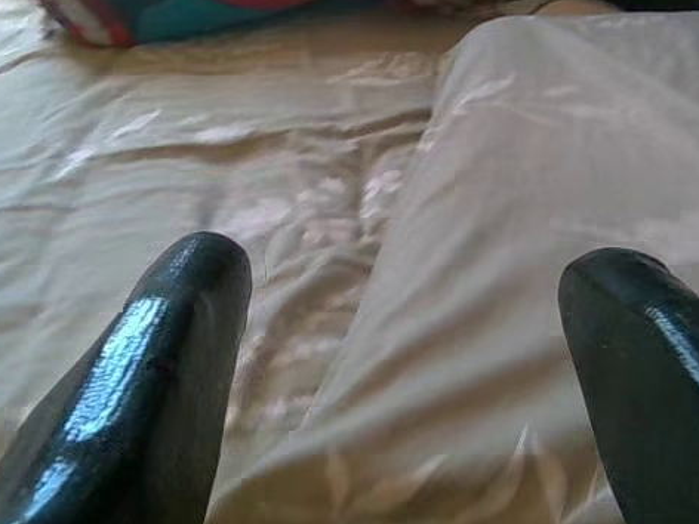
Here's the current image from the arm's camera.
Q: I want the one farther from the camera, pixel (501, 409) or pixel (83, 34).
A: pixel (83, 34)
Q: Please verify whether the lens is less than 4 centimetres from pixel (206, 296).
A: nope
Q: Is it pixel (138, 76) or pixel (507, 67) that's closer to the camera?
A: pixel (507, 67)
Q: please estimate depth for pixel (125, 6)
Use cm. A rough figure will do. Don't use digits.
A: seventy-seven centimetres
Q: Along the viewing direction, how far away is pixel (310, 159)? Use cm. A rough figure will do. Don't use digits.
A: sixty-two centimetres
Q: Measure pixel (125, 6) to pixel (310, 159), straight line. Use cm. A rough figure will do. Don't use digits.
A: thirty-six centimetres
